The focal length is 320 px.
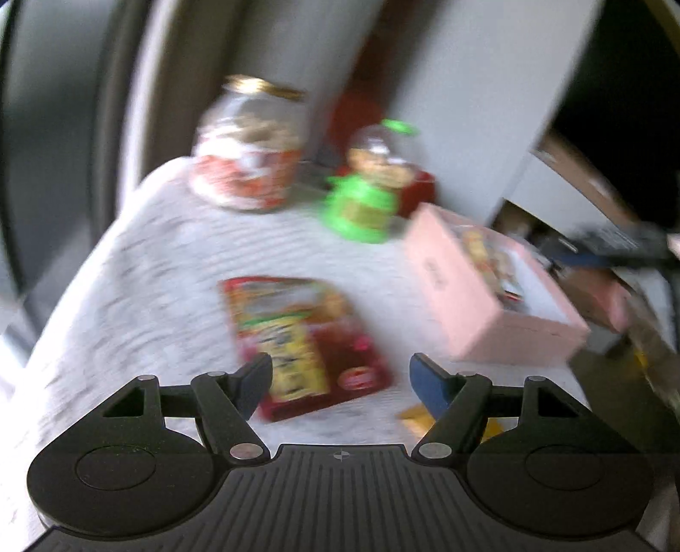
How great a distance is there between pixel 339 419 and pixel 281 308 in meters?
0.090

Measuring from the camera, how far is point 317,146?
2.435 feet

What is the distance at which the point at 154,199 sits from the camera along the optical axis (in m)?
0.288

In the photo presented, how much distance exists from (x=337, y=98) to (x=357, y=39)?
0.559ft

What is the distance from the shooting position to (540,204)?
103.5 centimetres

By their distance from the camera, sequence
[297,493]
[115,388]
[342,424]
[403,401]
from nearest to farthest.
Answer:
[297,493], [115,388], [342,424], [403,401]

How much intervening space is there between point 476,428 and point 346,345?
158 millimetres

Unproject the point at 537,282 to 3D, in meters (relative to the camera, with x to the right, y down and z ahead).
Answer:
(0.292, 0.008, 0.410)

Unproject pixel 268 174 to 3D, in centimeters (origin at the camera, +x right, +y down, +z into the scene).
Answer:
(-7.6, -10.8, 32.4)

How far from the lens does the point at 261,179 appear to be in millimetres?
324

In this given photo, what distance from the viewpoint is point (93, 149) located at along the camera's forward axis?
1.333 feet

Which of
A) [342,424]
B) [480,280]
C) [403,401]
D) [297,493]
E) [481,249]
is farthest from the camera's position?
[481,249]

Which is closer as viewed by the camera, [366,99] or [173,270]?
[173,270]

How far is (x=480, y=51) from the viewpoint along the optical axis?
714mm

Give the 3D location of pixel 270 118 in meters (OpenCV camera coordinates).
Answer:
(-0.072, -0.164, 0.299)

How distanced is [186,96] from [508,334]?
61.3 cm

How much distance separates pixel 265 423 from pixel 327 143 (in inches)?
26.57

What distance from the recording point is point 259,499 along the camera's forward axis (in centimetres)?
4.6

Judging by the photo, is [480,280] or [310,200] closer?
[480,280]

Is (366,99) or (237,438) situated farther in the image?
(366,99)

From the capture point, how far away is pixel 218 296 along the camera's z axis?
0.232m

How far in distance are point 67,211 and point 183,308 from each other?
539 mm

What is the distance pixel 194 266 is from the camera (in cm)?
24.5
